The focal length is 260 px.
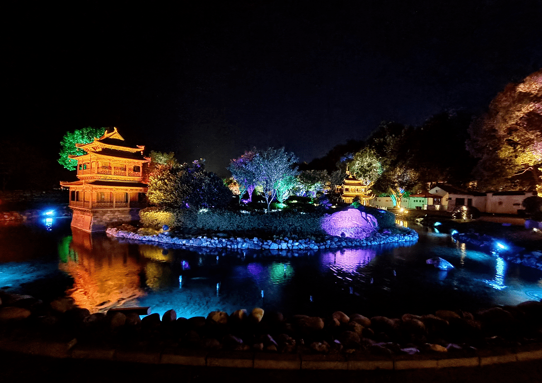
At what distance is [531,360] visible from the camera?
13.8 ft

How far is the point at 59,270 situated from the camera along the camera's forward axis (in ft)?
39.5

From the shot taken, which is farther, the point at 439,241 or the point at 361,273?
the point at 439,241

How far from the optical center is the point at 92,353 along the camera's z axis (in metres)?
4.10

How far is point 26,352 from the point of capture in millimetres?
4133

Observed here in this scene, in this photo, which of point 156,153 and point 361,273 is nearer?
point 361,273

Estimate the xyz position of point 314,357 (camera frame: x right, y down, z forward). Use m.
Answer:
(0.67, 2.56, 4.05)

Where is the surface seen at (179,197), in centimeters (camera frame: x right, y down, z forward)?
(-730, 51, 2100)

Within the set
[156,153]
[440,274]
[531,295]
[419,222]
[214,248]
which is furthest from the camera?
[156,153]

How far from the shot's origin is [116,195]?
25.2m

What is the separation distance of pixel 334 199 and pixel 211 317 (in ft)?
86.3

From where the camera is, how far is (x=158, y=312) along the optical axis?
8305 millimetres

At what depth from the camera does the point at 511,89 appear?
2097 cm

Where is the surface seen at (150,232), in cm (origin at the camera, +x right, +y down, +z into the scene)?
(-911, 315, 1988)

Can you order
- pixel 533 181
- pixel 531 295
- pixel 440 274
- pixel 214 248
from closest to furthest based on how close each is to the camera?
pixel 531 295 < pixel 440 274 < pixel 214 248 < pixel 533 181

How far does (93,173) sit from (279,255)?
19.2 m

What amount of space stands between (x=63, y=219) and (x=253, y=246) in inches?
1094

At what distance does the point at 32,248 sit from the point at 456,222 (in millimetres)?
34844

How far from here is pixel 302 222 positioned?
64.7 ft

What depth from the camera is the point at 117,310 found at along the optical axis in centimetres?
653

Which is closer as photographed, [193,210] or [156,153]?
[193,210]

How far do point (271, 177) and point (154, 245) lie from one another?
998 centimetres

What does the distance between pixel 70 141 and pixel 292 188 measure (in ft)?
120
